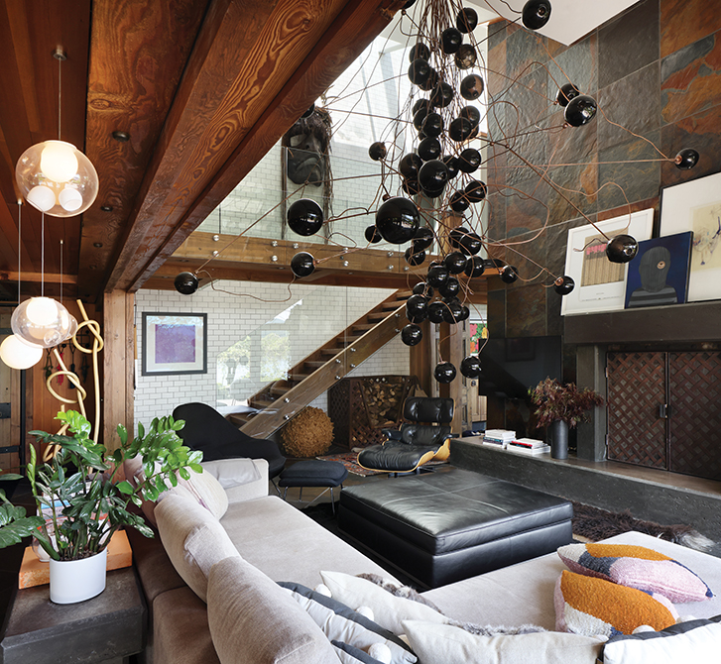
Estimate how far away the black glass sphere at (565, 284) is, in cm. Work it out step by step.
Edges: (553, 284), (575, 284)
Actual span ≈ 14.7 cm
Apparent span = 575 - 553 = 22 px
Focal length ≈ 500 px
Distance = focal length · actual span / apparent span = 500 · 14.7 / 22 = 334.1 cm
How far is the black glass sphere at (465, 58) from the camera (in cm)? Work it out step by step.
Edges: (465, 43), (465, 69)
Actual span ≈ 13.8 cm
Apparent span = 69 - 43 = 26 px
Distance = focal length · actual span / apparent span = 500 · 13.8 / 26 = 265.4 cm
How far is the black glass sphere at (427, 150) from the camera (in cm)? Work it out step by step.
Edges: (428, 137), (428, 160)
Actual span ≈ 11.7 cm
Apparent span = 160 - 137 = 23 px
Distance = focal length · actual span / apparent span = 500 · 11.7 / 23 = 254.3 cm
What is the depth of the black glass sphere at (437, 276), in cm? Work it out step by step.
Edges: (437, 264), (437, 288)
Actual span ≈ 13.8 cm
Apparent span = 288 - 264 = 24 px
Distance = focal length · actual span / apparent span = 500 · 13.8 / 24 = 287.5 cm
